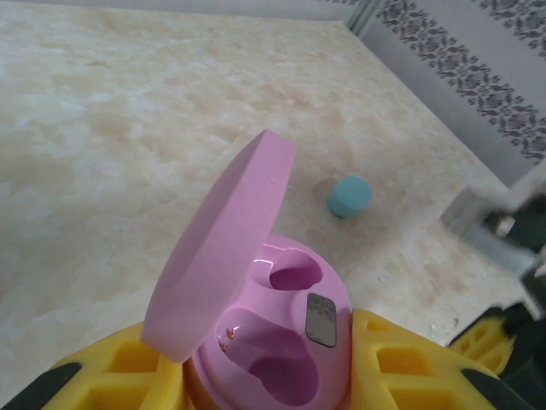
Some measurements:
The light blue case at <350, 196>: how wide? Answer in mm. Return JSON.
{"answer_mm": 41}

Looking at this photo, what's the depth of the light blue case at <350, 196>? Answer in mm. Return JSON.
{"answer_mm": 392}

